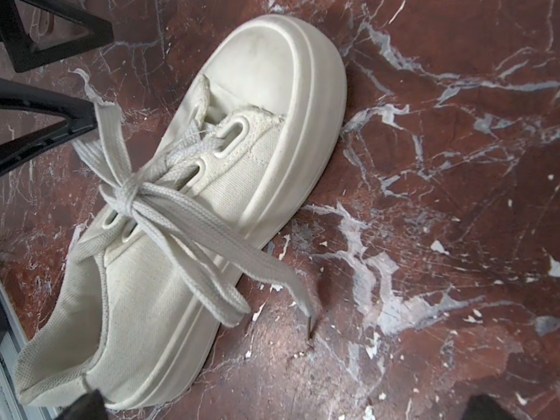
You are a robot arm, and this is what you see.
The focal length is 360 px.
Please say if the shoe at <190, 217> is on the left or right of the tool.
left

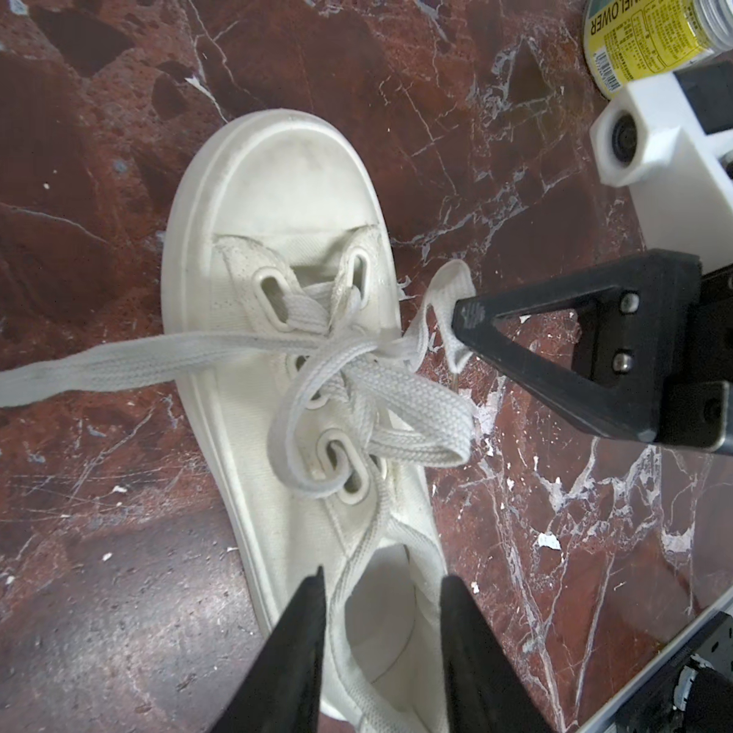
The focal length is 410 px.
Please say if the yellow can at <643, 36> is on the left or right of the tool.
right

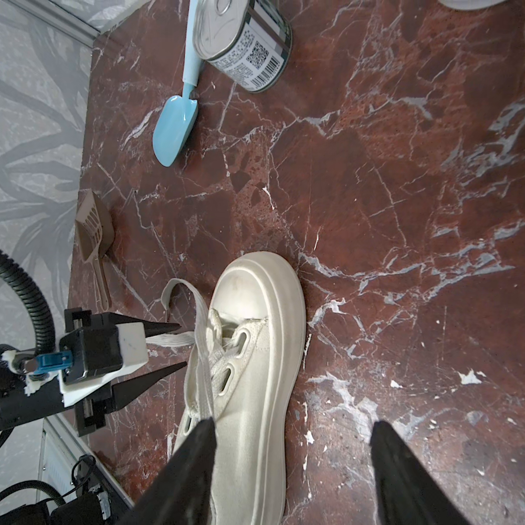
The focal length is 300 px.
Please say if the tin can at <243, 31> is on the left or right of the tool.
left

